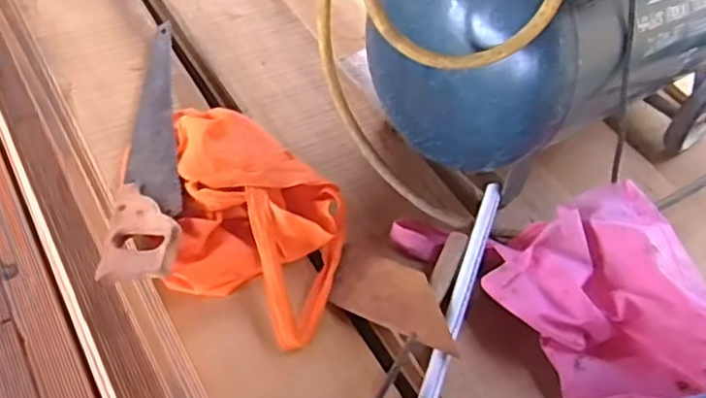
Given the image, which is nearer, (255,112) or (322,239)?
(322,239)

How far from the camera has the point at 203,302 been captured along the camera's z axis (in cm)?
78.8

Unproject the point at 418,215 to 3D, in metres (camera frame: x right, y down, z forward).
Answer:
(0.087, 0.023, 0.877)

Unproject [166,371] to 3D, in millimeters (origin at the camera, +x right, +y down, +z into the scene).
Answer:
(-232, 214, 819)

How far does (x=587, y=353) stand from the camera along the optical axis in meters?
0.744

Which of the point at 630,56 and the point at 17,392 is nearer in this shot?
the point at 630,56

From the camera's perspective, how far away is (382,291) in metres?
0.789

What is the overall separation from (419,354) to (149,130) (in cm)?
47.5

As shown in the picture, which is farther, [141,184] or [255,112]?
[255,112]

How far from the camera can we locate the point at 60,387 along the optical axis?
1000 mm

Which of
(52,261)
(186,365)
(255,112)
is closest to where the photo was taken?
(186,365)

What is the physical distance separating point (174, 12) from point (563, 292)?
0.793m

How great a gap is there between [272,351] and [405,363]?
0.154 meters

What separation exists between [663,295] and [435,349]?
0.251 metres

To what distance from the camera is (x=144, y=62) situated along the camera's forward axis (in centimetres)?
103.9

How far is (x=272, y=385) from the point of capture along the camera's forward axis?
0.733 meters

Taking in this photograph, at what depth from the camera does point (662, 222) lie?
2.598 feet

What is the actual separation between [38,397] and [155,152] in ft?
1.425

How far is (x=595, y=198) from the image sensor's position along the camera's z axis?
0.830 m

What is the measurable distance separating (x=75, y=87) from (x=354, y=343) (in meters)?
0.600

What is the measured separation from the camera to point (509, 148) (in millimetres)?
760

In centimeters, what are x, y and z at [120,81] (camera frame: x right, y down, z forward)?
(-35.8, -18.2, 101.4)

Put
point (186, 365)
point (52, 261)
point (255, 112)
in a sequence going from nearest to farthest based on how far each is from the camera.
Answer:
1. point (186, 365)
2. point (255, 112)
3. point (52, 261)
